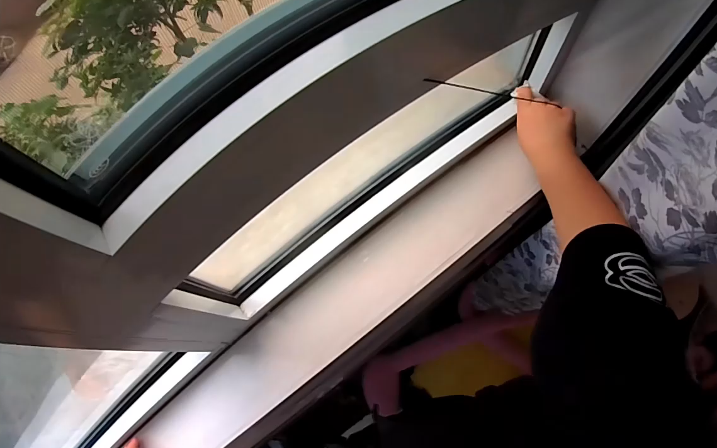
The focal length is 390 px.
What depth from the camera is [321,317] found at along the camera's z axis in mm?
513

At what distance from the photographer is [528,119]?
47.6 cm

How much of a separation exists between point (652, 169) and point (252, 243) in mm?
522

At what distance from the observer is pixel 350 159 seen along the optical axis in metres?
0.591

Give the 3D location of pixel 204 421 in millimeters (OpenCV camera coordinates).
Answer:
(-240, 282, 486)

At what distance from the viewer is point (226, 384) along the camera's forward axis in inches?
19.74

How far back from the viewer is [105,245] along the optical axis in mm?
198

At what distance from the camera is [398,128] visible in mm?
601

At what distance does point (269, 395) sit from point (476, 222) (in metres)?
0.380

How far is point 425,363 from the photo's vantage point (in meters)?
1.294

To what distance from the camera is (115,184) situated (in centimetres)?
20.0

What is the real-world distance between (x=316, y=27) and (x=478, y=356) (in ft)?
4.183

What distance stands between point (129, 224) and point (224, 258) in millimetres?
367

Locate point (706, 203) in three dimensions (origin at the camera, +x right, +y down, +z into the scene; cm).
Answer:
(25.9, -2.6, 20.3)

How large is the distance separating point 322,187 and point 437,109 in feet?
0.740

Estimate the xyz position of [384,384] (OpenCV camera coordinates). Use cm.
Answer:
(7.9, 54.5, 123.2)

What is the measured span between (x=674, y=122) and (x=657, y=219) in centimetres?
10.9

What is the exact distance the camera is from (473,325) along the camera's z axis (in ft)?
4.231
